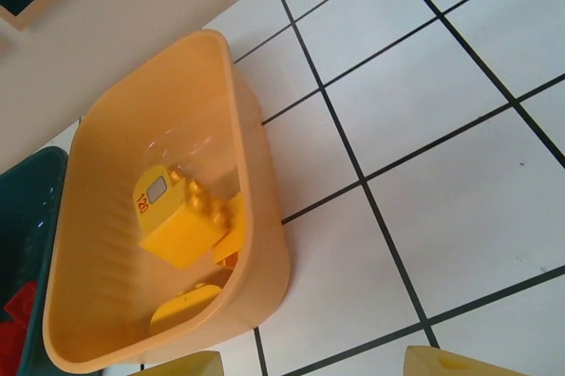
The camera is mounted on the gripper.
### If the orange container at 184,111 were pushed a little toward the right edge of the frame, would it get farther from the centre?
No

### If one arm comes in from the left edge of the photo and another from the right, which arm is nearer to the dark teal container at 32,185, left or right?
Left

